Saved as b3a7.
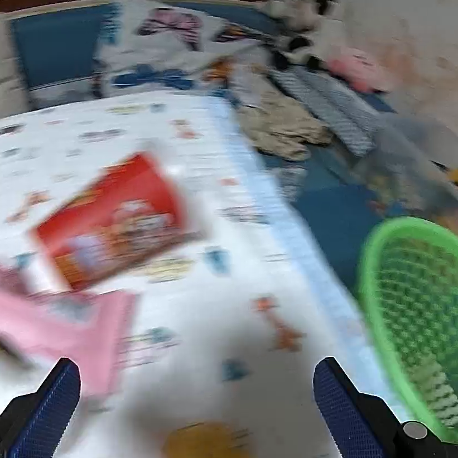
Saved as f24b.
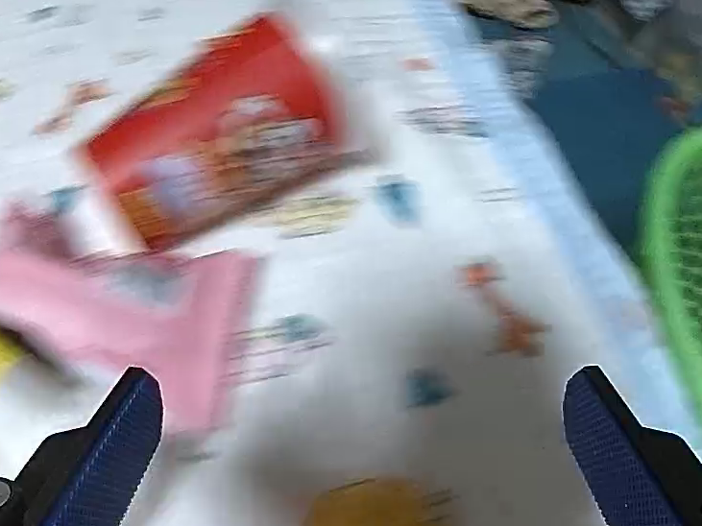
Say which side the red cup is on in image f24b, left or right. Left.
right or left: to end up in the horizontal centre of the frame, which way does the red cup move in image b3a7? Right.
